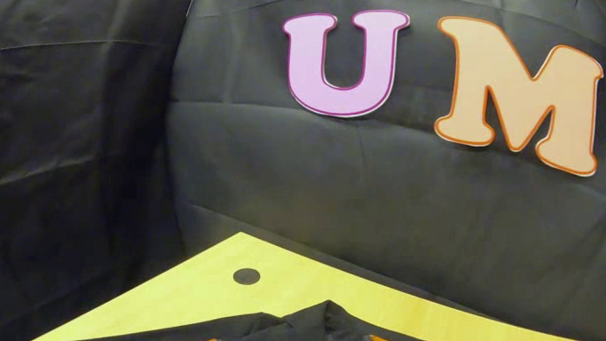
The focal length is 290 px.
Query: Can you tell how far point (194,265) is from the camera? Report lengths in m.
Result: around 0.57m
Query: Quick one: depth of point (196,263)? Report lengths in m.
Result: around 0.57m
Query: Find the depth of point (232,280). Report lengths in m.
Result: around 0.52m
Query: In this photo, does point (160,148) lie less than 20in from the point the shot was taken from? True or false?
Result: false
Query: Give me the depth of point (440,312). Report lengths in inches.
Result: around 18in
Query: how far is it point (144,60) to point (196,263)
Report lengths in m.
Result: around 0.71m
